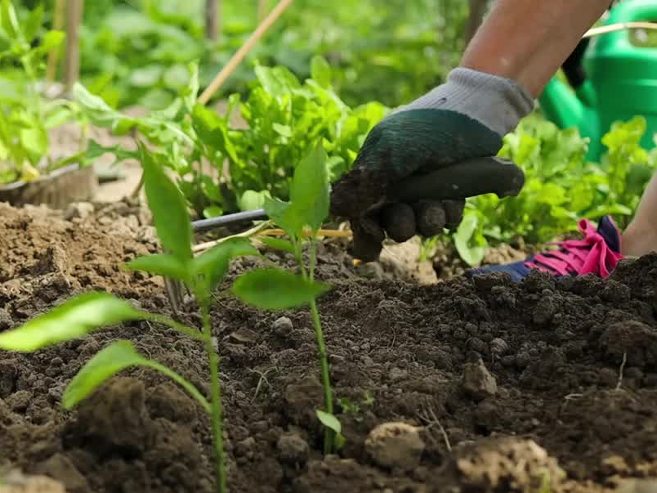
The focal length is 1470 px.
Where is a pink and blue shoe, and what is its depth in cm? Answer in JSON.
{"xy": [572, 254], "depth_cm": 121.8}
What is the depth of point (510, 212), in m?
1.38
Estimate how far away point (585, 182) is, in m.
1.39
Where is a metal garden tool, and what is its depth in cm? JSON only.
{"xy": [406, 194], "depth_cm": 107.5}
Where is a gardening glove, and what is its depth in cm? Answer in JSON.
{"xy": [424, 152], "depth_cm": 105.8}
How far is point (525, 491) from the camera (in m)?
0.81
